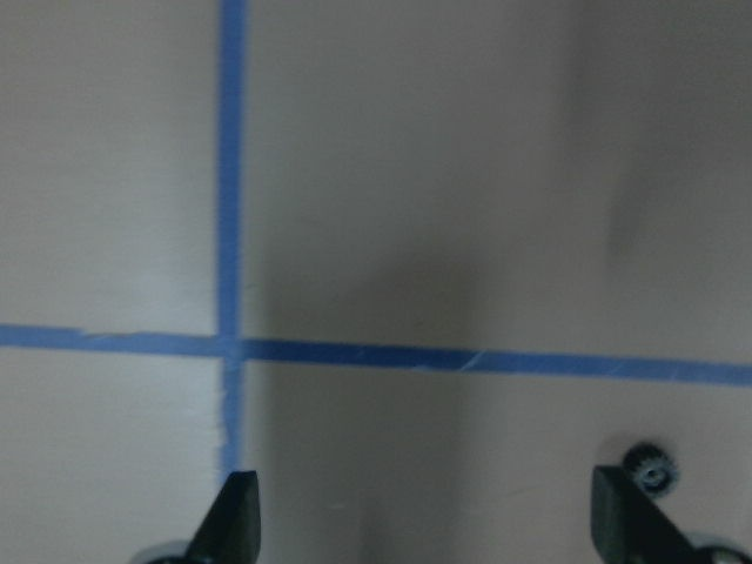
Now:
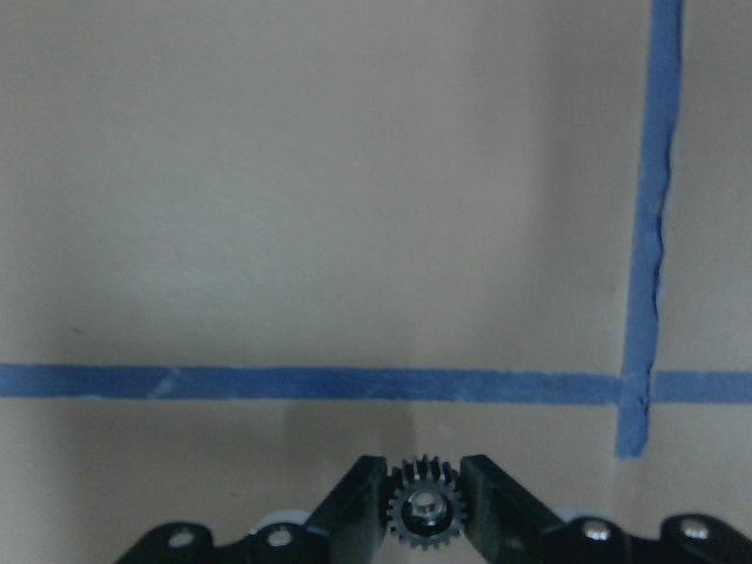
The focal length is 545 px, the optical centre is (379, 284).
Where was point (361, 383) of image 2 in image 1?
[605, 366]
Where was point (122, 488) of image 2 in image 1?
[433, 428]
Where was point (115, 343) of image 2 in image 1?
[443, 333]
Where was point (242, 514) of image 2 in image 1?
[510, 449]
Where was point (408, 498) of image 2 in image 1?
on the gripper
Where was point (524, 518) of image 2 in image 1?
on the gripper
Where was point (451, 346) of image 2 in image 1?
[671, 344]
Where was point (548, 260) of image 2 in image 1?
out of view
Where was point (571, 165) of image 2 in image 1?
out of view
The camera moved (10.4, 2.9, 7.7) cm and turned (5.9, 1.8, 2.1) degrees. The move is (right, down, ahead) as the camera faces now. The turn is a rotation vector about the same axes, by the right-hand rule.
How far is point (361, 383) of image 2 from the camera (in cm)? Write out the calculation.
Same point in image 1: (605, 366)
Lens distortion: small
Corrected for the turn = (605, 366) rotated by (-5.9, -1.8, -2.1) degrees = (593, 415)
Shift in x = 593 - 361 = 232 px
Pixels from centre = 593 - 379 = 214 px
Depth = (focal length * move right - pixels from centre * move ahead) / shift = (545 * 10.4 - 214 * 7.7) / 232 = (5668 - 1647.8) / 232 = 4020.2 / 232 = 17.3 cm
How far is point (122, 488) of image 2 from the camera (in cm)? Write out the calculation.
Same point in image 1: (433, 428)
Lens distortion: small
Corrected for the turn = (433, 428) rotated by (-5.9, -1.8, -2.1) degrees = (424, 488)
Shift in x = 424 - 122 = 302 px
Pixels from centre = 424 - 379 = 45 px
Depth = (focal length * move right - pixels from centre * move ahead) / shift = (545 * 10.4 - 45 * 7.7) / 302 = (5668 - 346.5) / 302 = 5321.5 / 302 = 17.6 cm
